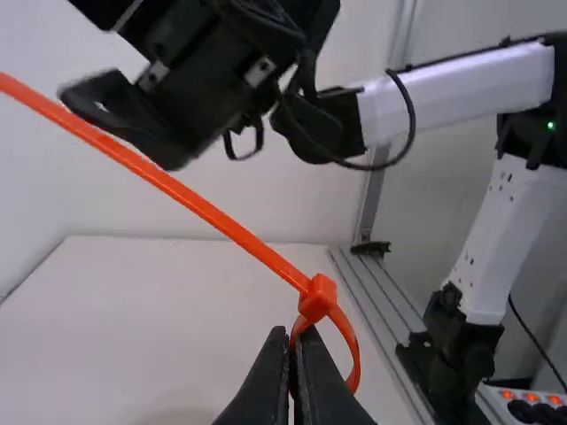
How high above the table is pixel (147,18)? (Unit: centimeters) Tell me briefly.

Measured up from the table, pixel (147,18) is at 45.3 centimeters.

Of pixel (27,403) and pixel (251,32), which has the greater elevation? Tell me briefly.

The one that's higher is pixel (251,32).

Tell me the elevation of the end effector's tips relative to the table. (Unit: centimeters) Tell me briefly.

The fingertips are 36.3 centimeters off the table.

